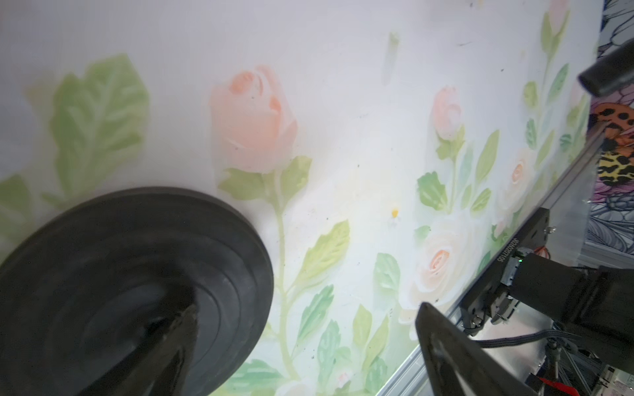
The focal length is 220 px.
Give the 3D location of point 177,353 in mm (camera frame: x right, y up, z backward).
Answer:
(-49, -56, -83)

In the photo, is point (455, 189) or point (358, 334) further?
point (455, 189)

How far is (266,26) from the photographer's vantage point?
0.114 metres

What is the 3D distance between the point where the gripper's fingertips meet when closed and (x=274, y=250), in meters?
0.056

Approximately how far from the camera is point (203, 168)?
115mm

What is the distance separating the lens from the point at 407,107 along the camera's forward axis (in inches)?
6.67

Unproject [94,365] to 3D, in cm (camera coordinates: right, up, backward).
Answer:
(-9.4, -7.1, -9.7)

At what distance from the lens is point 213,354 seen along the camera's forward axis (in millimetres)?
123

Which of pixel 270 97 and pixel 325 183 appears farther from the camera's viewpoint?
pixel 325 183

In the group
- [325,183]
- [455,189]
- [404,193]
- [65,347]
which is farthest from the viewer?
[455,189]

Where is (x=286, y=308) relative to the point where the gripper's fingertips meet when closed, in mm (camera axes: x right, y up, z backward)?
(-17, -27, -62)

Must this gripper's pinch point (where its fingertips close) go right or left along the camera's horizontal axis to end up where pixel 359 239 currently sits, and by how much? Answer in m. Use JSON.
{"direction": "right", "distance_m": 0.038}

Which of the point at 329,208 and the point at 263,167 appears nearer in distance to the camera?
the point at 263,167

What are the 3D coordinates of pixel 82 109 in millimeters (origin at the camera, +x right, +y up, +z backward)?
(-93, 31, -90)

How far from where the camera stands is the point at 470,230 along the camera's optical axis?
0.253 metres

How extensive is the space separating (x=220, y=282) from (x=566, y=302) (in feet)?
1.244

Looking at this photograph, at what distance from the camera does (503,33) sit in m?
0.202

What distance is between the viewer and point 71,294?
0.288 ft

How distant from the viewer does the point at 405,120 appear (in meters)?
0.172

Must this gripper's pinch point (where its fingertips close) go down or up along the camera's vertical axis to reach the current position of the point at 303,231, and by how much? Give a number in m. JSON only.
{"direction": "up", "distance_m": 0.025}

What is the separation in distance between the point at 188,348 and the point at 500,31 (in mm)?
315

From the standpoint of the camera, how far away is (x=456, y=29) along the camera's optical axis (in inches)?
6.89

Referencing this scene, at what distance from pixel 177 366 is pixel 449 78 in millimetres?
244

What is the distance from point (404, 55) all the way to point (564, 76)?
27.9 centimetres

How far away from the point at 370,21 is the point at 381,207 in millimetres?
120

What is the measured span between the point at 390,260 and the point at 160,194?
0.591 feet

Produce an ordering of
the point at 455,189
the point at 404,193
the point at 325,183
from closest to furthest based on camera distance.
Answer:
the point at 325,183
the point at 404,193
the point at 455,189
